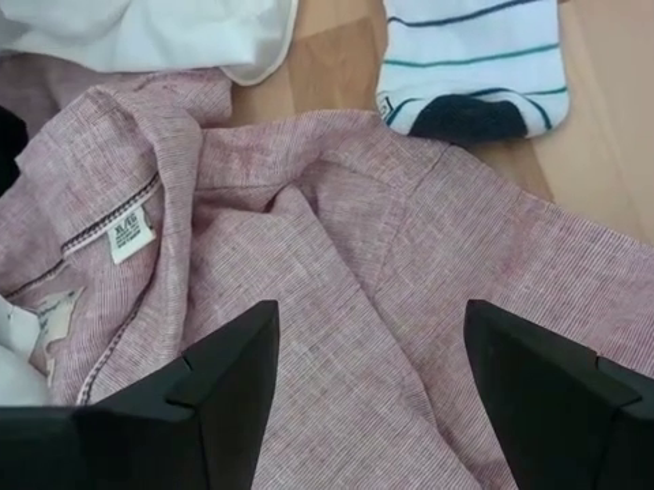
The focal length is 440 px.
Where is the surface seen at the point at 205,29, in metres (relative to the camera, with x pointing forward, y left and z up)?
(0.204, 0.056, 0.100)

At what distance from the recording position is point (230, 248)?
0.565ft

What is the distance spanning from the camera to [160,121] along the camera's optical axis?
16.7 centimetres

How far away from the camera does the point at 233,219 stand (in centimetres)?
17.7

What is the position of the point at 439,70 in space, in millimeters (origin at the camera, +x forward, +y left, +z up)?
(197, -50, 78)

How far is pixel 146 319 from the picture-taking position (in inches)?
6.75

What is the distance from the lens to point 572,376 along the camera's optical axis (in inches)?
2.65

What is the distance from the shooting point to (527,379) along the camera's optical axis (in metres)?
0.077

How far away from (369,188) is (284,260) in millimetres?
52

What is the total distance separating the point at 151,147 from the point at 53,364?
94 millimetres

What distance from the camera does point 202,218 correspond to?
18.5 centimetres

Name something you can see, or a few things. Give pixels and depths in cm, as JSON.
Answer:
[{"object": "pink shirt", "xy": [338, 245], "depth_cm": 19.1}]

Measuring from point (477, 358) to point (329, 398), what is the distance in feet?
0.240

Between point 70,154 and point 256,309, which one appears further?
point 70,154

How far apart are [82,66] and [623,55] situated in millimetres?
259

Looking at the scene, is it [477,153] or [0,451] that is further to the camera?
[477,153]

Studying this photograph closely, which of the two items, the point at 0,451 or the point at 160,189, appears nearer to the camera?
the point at 0,451

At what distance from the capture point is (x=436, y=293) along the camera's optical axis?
0.177m
